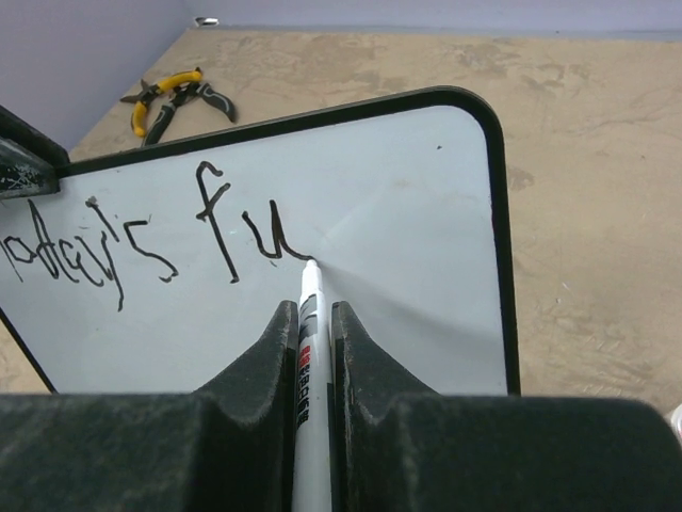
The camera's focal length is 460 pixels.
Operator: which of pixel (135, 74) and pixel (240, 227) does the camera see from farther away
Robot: Farther: pixel (135, 74)
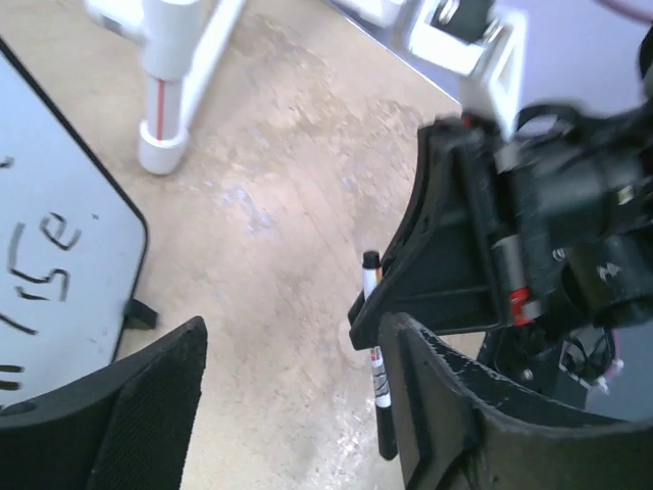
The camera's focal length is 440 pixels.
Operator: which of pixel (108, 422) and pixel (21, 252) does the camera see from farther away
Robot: Farther: pixel (21, 252)
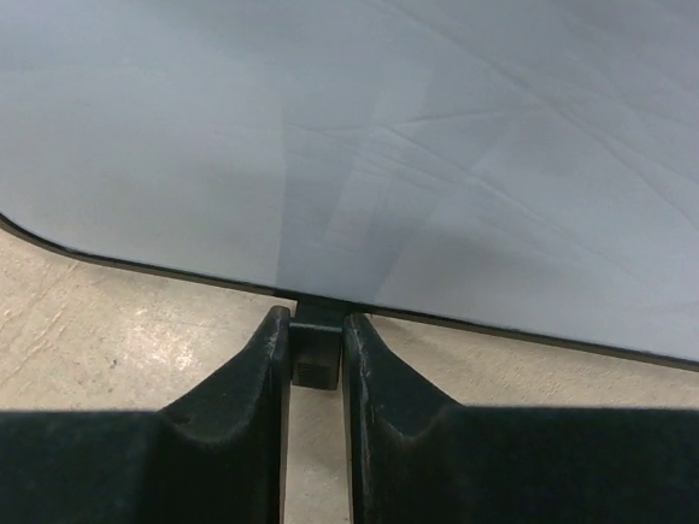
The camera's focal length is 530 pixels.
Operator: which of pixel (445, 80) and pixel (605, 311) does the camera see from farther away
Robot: Farther: pixel (605, 311)
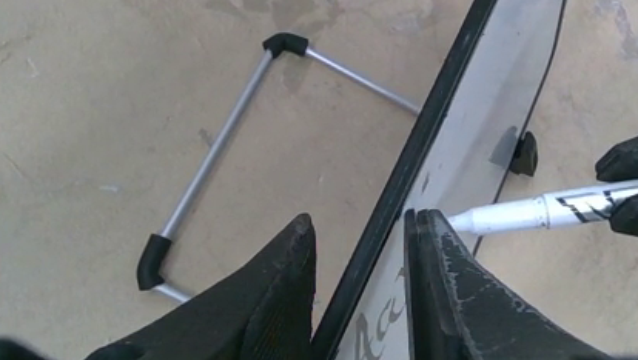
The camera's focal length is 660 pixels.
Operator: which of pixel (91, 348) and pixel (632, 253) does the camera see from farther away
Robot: Farther: pixel (632, 253)
